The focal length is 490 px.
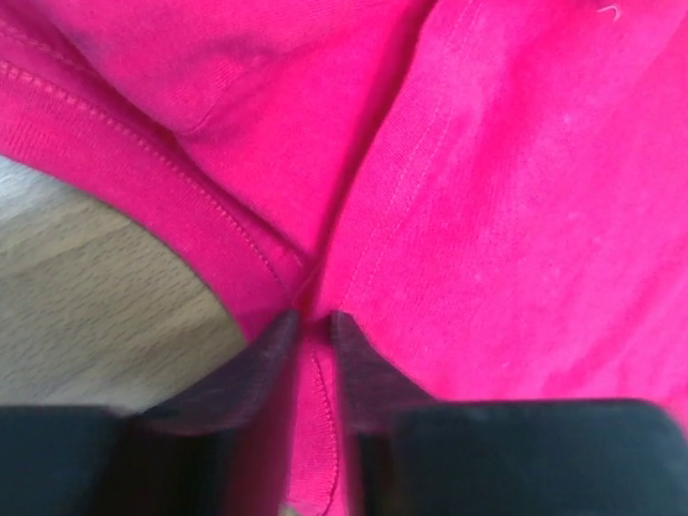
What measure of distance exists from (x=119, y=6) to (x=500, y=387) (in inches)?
7.58

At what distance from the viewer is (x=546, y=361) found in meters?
0.22

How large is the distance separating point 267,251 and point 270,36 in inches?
2.32

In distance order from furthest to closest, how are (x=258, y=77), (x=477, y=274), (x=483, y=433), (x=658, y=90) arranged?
(x=658, y=90) > (x=477, y=274) > (x=258, y=77) > (x=483, y=433)

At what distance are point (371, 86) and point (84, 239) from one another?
90 millimetres

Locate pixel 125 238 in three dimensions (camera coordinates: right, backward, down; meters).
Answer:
(-0.060, -0.130, -0.005)

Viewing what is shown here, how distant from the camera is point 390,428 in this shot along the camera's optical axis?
3.3 cm

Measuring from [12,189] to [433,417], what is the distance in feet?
0.41

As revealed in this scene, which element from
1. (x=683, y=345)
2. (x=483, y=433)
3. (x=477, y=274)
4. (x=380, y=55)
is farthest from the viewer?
(x=683, y=345)

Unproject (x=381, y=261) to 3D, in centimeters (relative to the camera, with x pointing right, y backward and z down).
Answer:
(1.2, -15.4, 0.1)

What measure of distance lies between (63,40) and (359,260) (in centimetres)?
9.3

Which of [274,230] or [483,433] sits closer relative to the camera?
[483,433]

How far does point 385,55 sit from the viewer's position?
0.456ft

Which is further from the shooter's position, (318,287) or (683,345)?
(683,345)

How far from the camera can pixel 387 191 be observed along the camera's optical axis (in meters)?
0.15

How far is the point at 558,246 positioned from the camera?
0.20m

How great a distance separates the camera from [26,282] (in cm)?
12.3

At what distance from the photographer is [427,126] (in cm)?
14.6

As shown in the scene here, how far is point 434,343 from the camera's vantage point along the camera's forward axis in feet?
0.58

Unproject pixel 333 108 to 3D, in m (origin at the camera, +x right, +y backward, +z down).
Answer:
(-0.003, -0.137, -0.042)

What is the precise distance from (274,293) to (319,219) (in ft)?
0.09

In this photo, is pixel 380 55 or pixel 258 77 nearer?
pixel 258 77

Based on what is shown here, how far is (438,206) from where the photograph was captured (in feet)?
0.52
